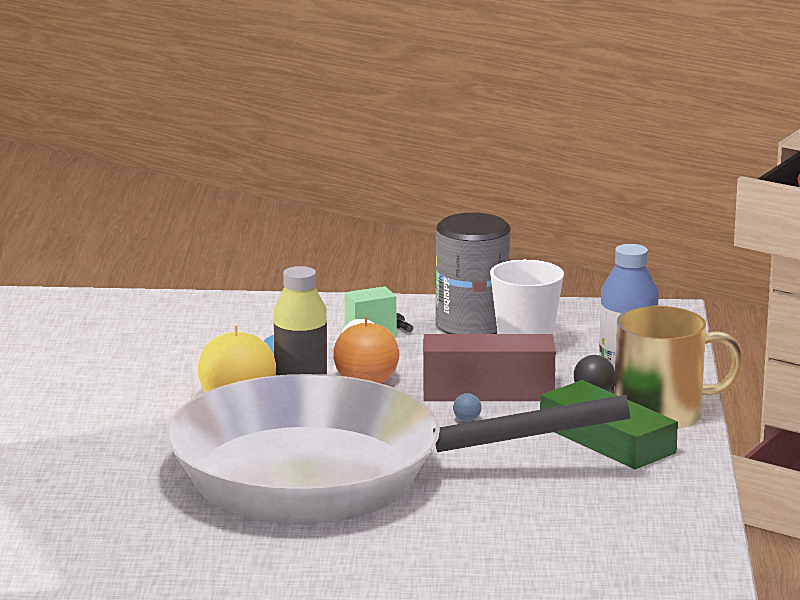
the can seen at (468, 271) camera depth = 2.51 meters.
greater camera distance (the point at (312, 503), the point at (430, 40)) = The point at (430, 40).
the mug seen at (668, 361) distance from viewpoint = 2.32 meters.
less depth (the point at (684, 559) vs the point at (519, 325)) = The point at (684, 559).
the block seen at (372, 307) distance from viewpoint = 2.52 meters.
the can seen at (468, 271) ↔ the point at (394, 326) distance = 0.09 meters.
the point at (394, 326) z-depth = 2.54 meters.
closer to camera (the point at (776, 309) vs the point at (562, 127)) = The point at (776, 309).
